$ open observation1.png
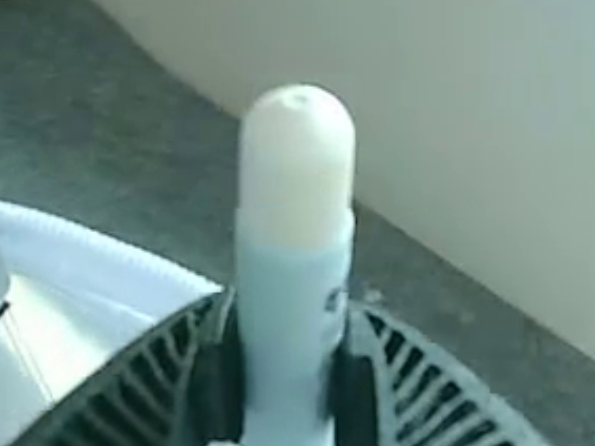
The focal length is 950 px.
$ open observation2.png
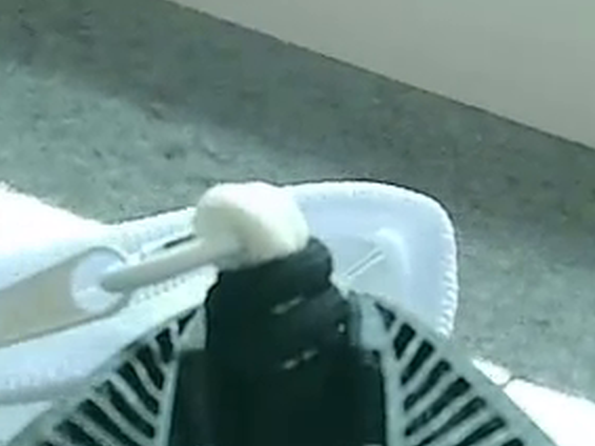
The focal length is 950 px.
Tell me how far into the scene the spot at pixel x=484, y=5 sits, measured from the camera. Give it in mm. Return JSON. {"result_mm": 511}
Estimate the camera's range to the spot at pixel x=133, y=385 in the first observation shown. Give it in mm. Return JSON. {"result_mm": 108}
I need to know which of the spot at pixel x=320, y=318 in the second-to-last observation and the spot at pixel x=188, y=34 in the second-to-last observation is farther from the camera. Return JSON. {"result": "spot at pixel x=188, y=34 in the second-to-last observation"}
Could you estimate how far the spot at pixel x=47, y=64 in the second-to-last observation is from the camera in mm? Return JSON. {"result_mm": 631}
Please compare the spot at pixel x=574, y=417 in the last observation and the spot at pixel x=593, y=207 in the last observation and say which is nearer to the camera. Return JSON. {"result": "spot at pixel x=574, y=417 in the last observation"}
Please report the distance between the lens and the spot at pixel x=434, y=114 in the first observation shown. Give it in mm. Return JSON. {"result_mm": 510}
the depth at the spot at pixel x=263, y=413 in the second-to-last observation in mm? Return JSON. {"result_mm": 126}
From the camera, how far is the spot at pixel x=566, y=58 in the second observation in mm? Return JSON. {"result_mm": 518}
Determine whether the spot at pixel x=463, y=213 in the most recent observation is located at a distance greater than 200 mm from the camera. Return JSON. {"result": true}
